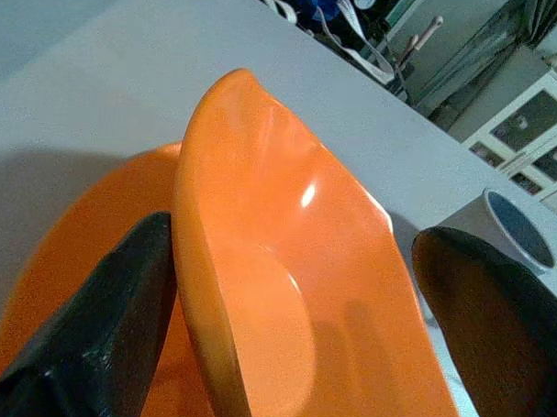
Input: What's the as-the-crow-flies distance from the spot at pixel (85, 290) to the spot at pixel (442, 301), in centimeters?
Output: 8.1cm
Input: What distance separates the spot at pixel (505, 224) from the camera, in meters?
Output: 0.323m
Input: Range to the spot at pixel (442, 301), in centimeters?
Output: 9.3cm
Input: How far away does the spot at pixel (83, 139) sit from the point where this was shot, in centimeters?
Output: 21.7cm
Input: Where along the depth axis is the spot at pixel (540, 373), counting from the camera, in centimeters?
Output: 6.1cm
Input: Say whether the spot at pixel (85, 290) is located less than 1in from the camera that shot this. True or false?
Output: false
